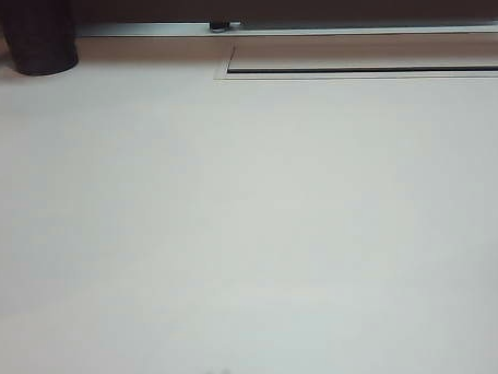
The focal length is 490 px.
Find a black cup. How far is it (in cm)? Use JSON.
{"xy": [39, 26], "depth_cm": 55.9}
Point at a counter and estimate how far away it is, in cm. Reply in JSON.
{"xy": [235, 222], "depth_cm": 34.0}
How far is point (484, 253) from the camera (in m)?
0.31
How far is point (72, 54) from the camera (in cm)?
60.1
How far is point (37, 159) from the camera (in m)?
0.42
